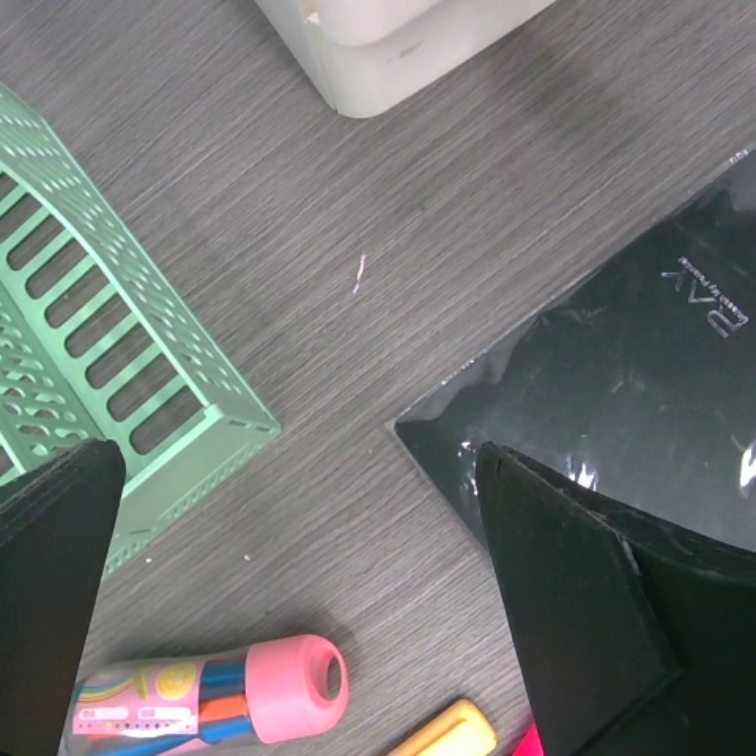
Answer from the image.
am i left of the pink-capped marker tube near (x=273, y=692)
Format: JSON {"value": false}
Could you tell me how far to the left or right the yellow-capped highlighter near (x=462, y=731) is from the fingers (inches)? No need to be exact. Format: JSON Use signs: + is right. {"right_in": 3}
